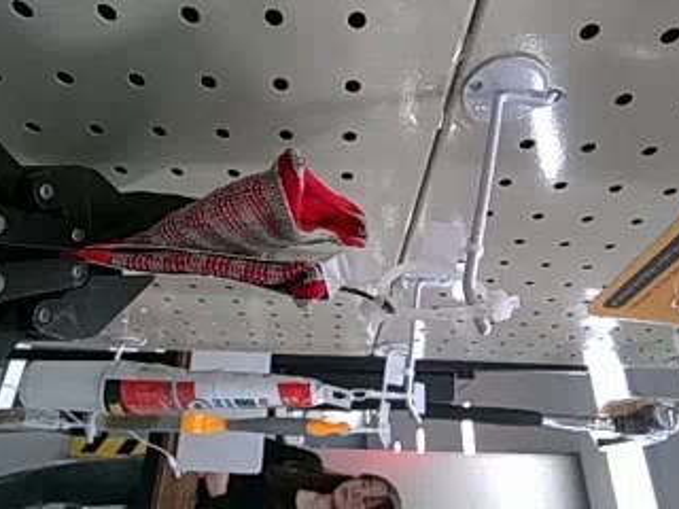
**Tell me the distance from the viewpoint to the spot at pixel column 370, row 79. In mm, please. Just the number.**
182

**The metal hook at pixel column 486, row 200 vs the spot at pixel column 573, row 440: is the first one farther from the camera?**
No

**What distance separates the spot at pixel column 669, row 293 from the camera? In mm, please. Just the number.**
155

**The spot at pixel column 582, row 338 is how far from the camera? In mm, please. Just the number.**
447

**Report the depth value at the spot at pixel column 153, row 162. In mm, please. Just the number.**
229

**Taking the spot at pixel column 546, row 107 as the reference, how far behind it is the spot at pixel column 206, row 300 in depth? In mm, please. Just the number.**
196

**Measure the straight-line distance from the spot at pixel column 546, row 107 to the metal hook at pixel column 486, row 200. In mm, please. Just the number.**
66

